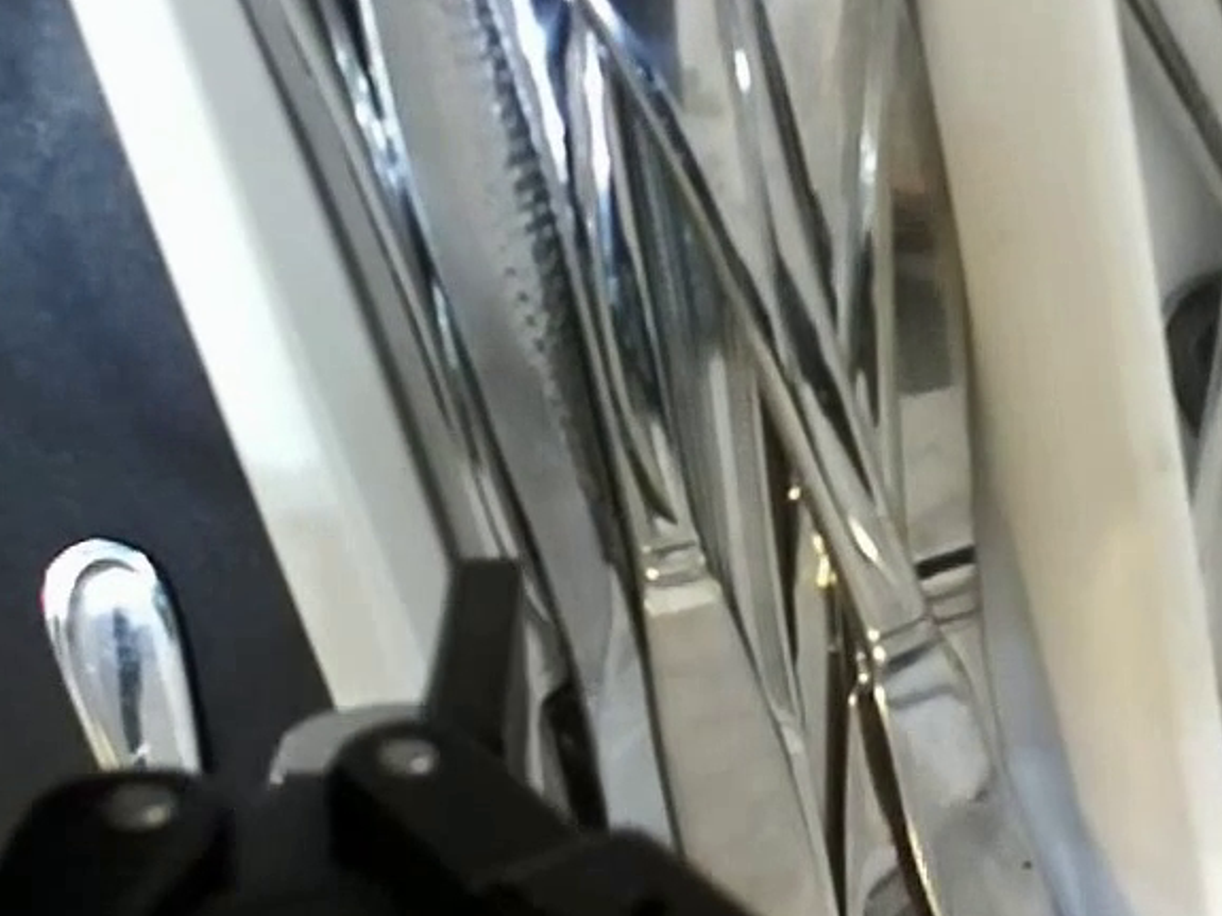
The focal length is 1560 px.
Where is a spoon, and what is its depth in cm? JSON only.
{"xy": [113, 636], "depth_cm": 21.9}
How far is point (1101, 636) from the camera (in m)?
0.203
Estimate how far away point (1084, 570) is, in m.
0.201
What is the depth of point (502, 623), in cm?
14.2
